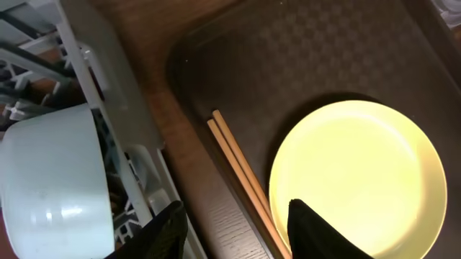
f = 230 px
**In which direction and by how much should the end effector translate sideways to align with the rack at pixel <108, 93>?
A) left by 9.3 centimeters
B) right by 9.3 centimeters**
A

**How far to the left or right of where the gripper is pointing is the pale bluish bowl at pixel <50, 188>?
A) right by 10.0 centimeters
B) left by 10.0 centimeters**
B

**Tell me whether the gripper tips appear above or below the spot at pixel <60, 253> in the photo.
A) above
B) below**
A

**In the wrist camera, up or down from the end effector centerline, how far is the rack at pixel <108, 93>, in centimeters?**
Up by 1.9 centimeters.

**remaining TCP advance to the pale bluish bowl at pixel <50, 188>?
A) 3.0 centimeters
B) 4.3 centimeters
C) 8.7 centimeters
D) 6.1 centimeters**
A

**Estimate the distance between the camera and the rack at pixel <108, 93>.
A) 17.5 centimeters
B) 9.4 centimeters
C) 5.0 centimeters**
A

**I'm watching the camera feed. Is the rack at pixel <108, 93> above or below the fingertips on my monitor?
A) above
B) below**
A

